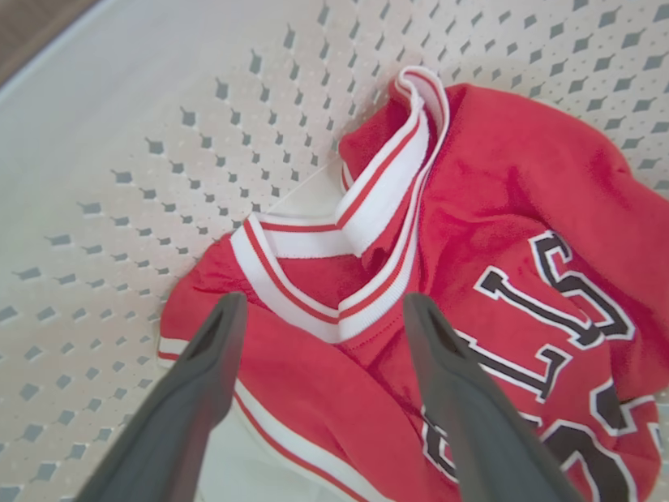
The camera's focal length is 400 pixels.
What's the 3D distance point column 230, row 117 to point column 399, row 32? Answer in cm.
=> 7 cm
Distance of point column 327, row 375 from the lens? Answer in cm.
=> 16 cm
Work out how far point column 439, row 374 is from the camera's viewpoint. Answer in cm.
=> 8 cm
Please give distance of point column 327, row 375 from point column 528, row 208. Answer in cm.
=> 12 cm
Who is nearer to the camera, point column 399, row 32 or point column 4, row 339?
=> point column 4, row 339
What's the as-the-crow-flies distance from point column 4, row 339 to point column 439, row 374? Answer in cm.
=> 12 cm
